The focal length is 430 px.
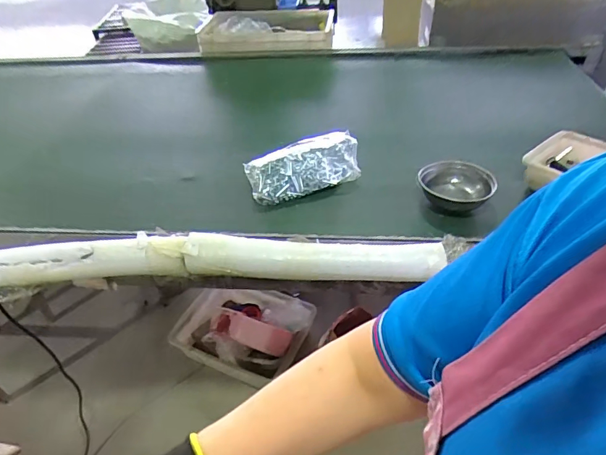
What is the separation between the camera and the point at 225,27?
177.6 cm

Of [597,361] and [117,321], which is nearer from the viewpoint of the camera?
[597,361]

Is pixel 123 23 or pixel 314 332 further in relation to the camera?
pixel 123 23

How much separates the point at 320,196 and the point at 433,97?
0.91 metres

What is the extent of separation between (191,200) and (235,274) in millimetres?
379

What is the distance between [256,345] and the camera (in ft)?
5.24

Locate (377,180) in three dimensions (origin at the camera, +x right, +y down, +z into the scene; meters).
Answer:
(0.187, -0.118, 1.085)

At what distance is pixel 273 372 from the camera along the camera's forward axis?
1.60 m

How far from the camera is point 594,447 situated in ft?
0.56

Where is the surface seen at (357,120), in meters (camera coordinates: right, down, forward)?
(0.217, -0.420, 1.693)

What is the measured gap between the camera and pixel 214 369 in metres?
1.71

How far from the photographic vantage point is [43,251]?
827 mm

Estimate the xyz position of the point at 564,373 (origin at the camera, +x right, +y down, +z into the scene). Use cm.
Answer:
(11.7, 6.6, 19.3)

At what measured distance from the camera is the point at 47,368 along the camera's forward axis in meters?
1.60

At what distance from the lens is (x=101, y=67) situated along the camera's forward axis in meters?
1.40

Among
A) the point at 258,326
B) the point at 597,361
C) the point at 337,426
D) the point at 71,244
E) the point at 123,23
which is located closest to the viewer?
the point at 597,361

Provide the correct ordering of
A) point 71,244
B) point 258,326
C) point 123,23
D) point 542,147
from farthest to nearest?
1. point 123,23
2. point 258,326
3. point 542,147
4. point 71,244

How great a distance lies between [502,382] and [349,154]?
878 mm

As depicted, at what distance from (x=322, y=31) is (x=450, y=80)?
0.66 metres

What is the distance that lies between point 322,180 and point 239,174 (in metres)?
0.24

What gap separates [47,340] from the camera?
173.4 centimetres

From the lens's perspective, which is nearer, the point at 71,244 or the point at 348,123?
the point at 71,244

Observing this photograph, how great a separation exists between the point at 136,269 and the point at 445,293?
0.69 m
